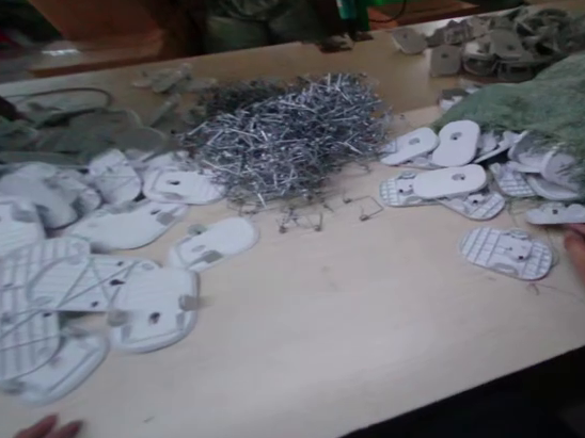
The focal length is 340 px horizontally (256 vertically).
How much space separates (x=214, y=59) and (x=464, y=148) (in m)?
0.878

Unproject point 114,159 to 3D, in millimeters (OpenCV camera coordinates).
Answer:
(-290, -143, 682)

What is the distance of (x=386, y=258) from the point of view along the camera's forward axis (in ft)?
1.519

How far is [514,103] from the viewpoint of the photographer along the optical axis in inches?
18.59

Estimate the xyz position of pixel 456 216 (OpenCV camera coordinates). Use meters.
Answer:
(0.239, 0.000, 0.465)

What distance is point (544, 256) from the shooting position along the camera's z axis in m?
0.392

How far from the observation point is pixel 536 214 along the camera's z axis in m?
0.416

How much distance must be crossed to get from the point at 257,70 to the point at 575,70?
79.0 centimetres

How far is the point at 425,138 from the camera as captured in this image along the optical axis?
1.804 ft

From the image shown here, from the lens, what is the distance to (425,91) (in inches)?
28.20

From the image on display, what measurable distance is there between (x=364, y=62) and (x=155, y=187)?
2.237 ft

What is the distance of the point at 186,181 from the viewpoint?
0.642m

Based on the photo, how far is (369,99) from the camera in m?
0.529

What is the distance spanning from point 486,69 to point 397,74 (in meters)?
0.230

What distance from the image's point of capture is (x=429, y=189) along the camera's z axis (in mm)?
497

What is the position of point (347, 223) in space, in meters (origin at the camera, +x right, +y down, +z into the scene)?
(0.084, 0.009, 0.521)

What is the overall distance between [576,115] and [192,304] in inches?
24.59
